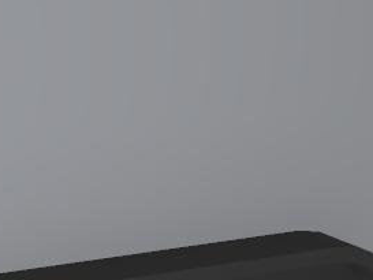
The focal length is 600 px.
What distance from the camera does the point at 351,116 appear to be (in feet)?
0.67

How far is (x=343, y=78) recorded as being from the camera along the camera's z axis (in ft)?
0.66

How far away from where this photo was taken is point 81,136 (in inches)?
6.80

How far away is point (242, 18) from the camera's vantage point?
0.615 feet

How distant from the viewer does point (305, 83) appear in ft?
0.65
